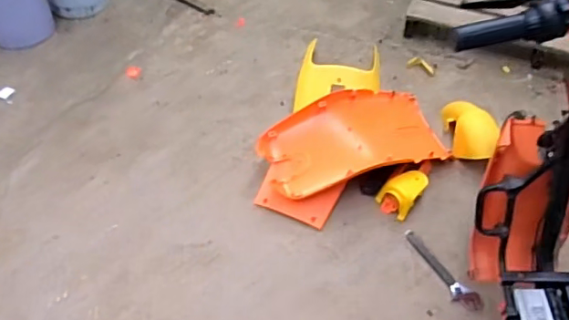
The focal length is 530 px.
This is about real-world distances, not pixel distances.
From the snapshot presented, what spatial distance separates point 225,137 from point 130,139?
0.332 metres

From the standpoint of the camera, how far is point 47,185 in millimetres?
1703

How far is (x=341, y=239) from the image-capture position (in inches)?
63.56

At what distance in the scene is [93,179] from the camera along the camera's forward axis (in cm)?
173.6

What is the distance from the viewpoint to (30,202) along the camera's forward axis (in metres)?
1.653

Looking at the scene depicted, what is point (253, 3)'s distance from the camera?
2432 millimetres

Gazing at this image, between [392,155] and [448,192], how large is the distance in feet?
0.784

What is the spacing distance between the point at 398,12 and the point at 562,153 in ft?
4.792

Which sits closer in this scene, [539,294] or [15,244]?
[539,294]

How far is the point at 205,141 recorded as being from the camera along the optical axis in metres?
1.857

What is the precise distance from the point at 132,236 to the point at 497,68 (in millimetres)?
1566

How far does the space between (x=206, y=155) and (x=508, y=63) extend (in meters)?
1.301

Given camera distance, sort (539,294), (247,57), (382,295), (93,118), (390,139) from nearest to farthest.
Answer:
(539,294) < (382,295) < (390,139) < (93,118) < (247,57)

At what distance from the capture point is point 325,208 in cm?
165.2

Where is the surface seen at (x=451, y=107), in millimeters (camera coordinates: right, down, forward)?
(598, -189, 1896)

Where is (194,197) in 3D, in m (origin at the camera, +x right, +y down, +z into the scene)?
(-0.287, 0.120, 1.692)

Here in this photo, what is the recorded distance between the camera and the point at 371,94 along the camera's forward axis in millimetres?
1765

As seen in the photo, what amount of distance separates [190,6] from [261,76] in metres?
0.594

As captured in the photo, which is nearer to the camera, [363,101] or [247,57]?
[363,101]

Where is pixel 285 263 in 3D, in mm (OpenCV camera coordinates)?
(4, 302, 1551)

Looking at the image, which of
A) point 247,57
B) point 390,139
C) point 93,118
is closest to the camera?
point 390,139

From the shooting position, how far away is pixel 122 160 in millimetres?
1791

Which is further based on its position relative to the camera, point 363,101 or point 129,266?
point 363,101
